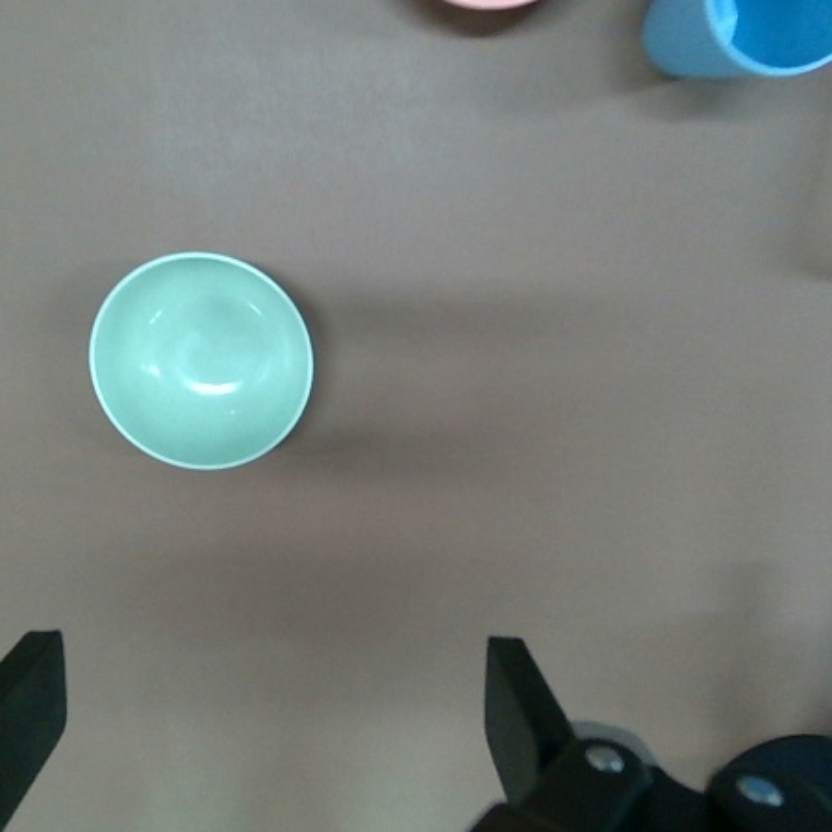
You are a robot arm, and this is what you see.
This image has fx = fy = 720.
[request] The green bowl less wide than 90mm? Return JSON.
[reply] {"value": false}
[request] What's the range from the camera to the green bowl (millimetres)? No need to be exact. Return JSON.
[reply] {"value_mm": 477}
